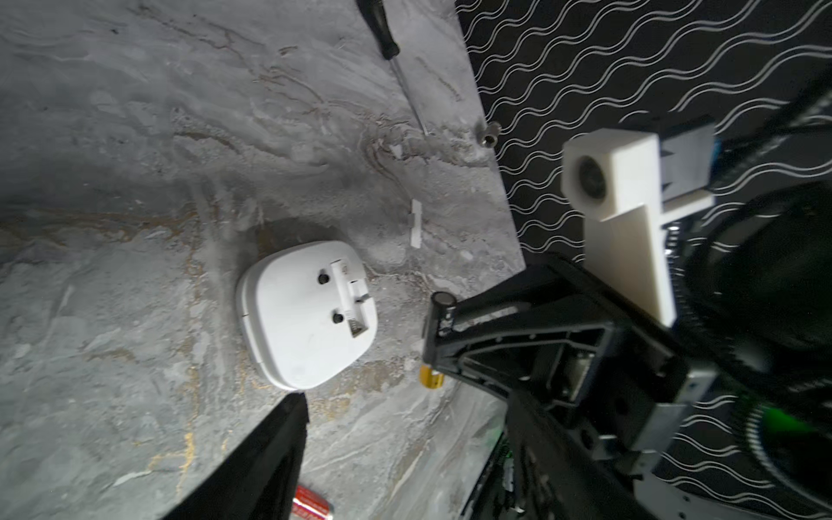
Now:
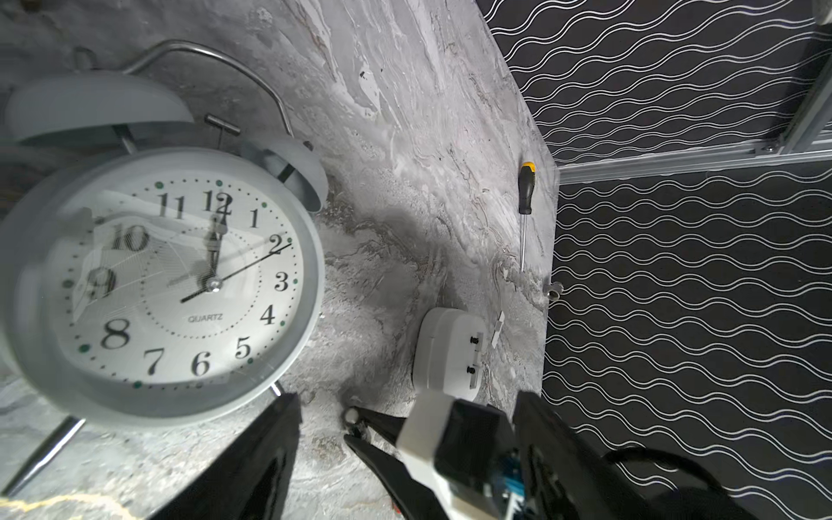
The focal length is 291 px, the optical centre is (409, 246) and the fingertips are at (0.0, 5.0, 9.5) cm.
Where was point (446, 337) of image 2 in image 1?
[256, 306]
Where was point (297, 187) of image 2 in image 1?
out of view
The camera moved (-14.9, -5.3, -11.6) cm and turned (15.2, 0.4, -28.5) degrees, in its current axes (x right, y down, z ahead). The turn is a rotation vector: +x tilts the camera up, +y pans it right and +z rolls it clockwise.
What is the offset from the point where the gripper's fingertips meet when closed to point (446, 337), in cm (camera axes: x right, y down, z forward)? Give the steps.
In image 1: (256, 306)
Lens distortion: small
With the camera's turn undone = (256, 306) rotated by (-15.2, -0.4, 28.5) degrees = (215, 300)
Shift in x = 215 - 446 = -231 px
Pixels from centre = 215 - 409 = -194 px
Depth = (focal length * move right - pixels from centre * move ahead) / shift = (291 * (-14.9) - (-194) * (-11.6)) / (-231) = (-4335.9 - 2250.4) / (-231) = -6586.3 / (-231) = 28.5 cm
Right of the camera ≈ 3.7 cm
Down from the camera ≈ 8.3 cm
From the fingertips = (right, down, depth) - fingertips = (3.7, 8.3, 28.5) - (0.0, 5.0, 9.5) = (3.7, 3.3, 19.0) cm
Would closing now pinch that exact spot? no
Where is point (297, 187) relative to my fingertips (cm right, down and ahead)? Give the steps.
In image 1: out of view, so can't triangulate
Estimated depth ≈ 15.8 cm
Right of the camera ≈ -6.1 cm
Down from the camera ≈ -3.0 cm
From the fingertips = (right, down, depth) - fingertips = (-6.1, -3.0, 15.8) - (0.0, 5.0, 9.5) = (-6.1, -8.0, 6.3) cm
Would closing now pinch that exact spot? no
